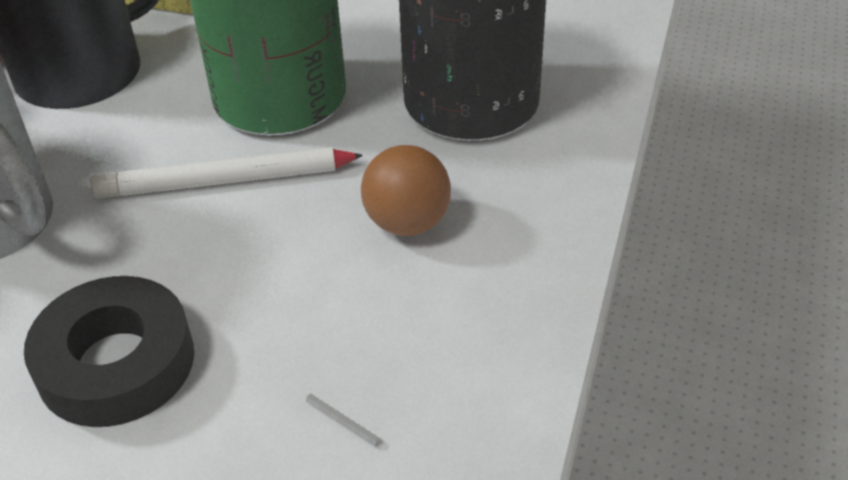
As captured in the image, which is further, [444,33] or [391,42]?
[391,42]

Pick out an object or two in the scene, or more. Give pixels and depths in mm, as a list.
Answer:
- ball (405, 190): 471 mm

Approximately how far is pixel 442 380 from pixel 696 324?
0.90 metres

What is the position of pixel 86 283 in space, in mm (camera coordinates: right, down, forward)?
(-148, 19, 459)

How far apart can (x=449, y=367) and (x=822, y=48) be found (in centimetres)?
142.9

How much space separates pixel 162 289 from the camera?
0.46 m

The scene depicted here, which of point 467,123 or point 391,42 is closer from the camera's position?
point 467,123

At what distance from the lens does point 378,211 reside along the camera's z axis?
1.568ft

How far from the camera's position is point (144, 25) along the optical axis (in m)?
0.63

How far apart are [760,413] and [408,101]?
2.603ft

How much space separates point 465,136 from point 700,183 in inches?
38.93

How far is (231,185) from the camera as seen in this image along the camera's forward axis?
53.0 cm

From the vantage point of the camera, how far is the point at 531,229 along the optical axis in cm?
50.2

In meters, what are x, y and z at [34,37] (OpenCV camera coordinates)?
(-0.203, -0.105, 0.544)

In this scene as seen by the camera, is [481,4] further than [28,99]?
No

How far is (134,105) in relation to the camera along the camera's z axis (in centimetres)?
57.8

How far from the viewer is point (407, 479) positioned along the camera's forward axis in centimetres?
40.7

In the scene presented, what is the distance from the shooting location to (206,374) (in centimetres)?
44.6
